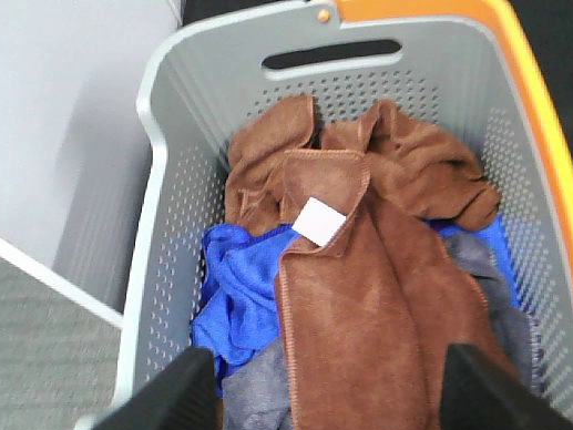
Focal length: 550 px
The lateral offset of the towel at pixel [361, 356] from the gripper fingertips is 0.027 metres right.
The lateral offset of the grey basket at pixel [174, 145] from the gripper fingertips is 0.110 metres left.
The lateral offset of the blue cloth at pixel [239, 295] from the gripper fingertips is 0.062 metres left.
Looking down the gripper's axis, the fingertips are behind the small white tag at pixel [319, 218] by 0.259 metres.
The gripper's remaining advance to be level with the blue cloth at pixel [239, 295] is 0.278 metres.
